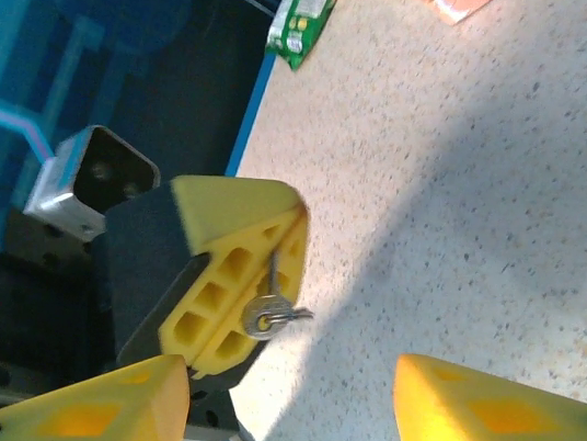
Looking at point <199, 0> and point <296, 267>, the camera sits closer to point <296, 267>.
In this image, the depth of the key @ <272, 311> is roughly 13.8 centimeters.
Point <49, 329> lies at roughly 12.6 centimeters from the camera.
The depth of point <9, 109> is 50.2 centimeters.
